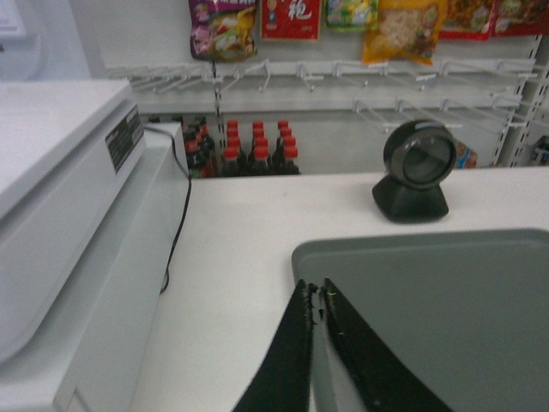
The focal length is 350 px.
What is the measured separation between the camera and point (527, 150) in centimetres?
111.5

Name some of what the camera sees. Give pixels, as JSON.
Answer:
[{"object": "tray", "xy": [445, 301]}]

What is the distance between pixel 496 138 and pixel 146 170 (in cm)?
112.4

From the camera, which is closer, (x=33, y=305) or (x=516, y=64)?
(x=33, y=305)

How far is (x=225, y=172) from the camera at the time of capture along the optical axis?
0.817 m

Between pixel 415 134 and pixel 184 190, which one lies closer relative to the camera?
pixel 415 134

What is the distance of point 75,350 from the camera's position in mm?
188

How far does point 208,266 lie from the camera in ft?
1.358

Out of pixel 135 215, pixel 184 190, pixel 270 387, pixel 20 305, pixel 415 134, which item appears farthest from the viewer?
pixel 184 190

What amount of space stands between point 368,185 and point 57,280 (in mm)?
475

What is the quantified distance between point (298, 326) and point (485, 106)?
3.859 feet

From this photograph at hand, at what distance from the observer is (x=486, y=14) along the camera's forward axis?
87.9 centimetres

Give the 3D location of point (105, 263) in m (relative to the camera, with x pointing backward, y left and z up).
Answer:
(-0.247, 0.126, -0.038)

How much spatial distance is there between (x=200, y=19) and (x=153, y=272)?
2.424 ft

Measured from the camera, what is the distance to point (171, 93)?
96.8 cm

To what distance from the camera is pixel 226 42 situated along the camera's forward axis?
857mm

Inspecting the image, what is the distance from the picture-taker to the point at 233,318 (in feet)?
1.145

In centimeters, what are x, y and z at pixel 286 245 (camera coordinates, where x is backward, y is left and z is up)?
(-44.9, -0.7, -4.3)
